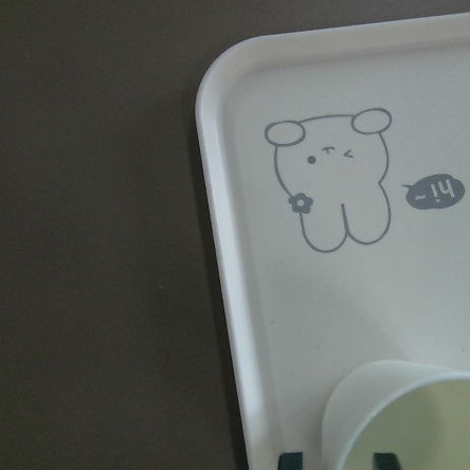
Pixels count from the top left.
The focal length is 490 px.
The span of the bunny drawing from edge to edge is 2 in.
